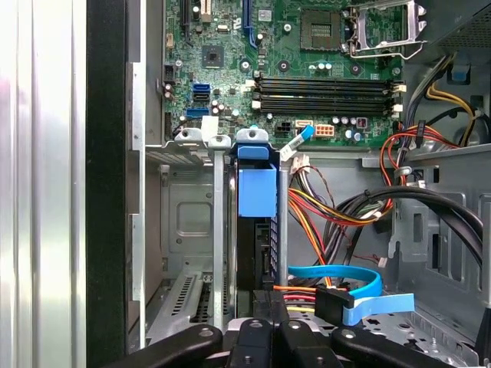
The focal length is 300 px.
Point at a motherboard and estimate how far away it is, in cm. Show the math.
Pixel: (266, 64)
Edge pixels: (163, 73), (401, 73)
Apparent size = 401 − 163 = 238 px
Physical size ≈ 24.4 cm
Distance = focal length × physical size / apparent size = 300 × 24.4 / 238 = 30.8 cm
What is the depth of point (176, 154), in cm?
20.8
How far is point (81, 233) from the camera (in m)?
0.32
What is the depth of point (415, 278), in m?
0.29
